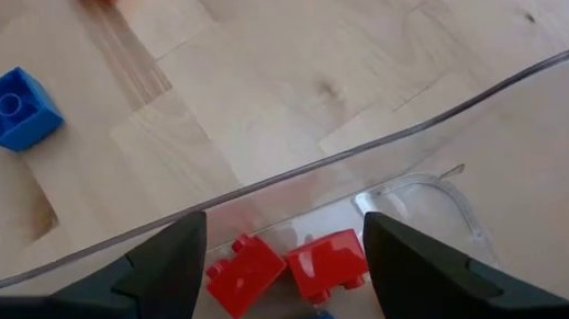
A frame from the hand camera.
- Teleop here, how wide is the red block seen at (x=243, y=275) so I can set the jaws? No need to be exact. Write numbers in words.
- two centimetres
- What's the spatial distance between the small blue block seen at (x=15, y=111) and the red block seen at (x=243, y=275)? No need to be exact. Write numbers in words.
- fifteen centimetres
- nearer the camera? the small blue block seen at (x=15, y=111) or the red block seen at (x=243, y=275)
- the red block
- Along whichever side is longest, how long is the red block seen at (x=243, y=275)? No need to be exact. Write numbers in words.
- three centimetres
